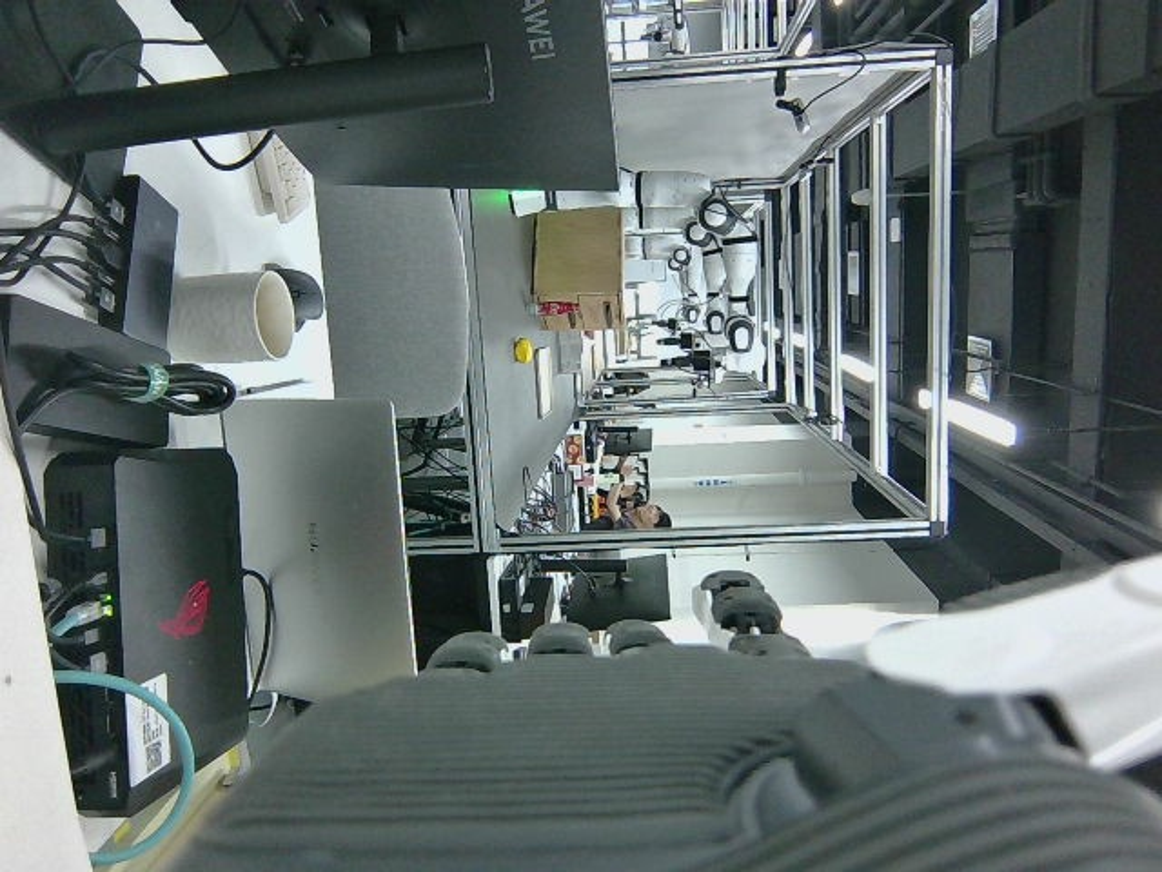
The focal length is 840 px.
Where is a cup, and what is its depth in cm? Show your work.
Position in the image: (236, 317)
Endpoints: (227, 275), (233, 362)
Size in the image = √((233 - 227)² + (362 - 275)²) = 87 px
True size ≈ 7.9 cm
Distance from the camera = focal length · true size / size in the image = 840 · 7.9 / 87 = 76.3 cm
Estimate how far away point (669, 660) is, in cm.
10.8
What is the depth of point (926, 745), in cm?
7.3
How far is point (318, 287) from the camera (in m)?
0.951
